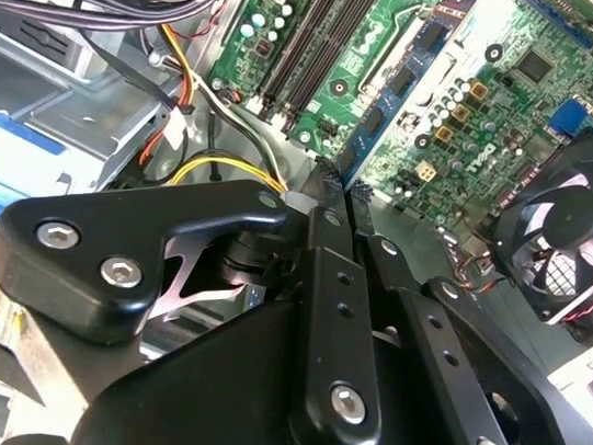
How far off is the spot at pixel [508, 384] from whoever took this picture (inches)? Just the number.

3.7

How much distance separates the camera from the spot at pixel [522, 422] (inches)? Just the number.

3.5

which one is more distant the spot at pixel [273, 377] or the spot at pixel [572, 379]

spot at pixel [572, 379]

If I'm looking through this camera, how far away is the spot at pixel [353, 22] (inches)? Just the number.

10.8

